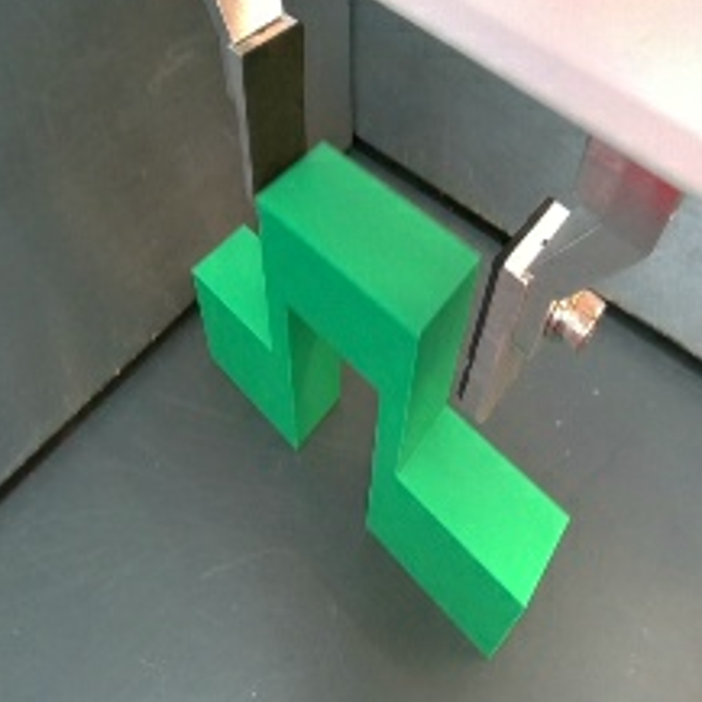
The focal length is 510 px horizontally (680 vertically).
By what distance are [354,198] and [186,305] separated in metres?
0.131

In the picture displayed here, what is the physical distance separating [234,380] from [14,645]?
116 mm

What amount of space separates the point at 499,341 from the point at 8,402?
0.196 meters

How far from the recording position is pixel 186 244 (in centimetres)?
25.4

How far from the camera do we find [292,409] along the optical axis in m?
0.208

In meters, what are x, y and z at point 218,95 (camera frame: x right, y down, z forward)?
(-0.070, -0.101, 0.267)

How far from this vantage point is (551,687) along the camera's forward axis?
0.183m

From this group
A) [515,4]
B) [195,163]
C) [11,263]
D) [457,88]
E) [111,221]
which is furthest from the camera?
[457,88]

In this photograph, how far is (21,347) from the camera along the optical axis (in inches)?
8.18

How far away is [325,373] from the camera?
216 mm

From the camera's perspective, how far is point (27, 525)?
203 mm

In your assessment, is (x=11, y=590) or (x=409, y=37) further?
(x=409, y=37)

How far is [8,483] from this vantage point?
0.211 m

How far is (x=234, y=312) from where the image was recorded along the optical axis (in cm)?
20.4

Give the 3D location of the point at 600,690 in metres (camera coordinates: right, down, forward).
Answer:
(0.091, 0.093, 0.183)

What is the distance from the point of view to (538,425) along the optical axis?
0.237 meters

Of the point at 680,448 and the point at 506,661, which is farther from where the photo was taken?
the point at 680,448

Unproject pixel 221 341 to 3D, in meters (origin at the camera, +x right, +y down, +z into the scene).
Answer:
(-0.059, -0.003, 0.229)

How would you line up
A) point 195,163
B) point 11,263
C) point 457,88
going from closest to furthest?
point 11,263 → point 195,163 → point 457,88

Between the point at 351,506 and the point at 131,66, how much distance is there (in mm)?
186

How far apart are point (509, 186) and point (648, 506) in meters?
0.143

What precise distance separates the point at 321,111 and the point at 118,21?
0.378 feet

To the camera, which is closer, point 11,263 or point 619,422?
point 11,263
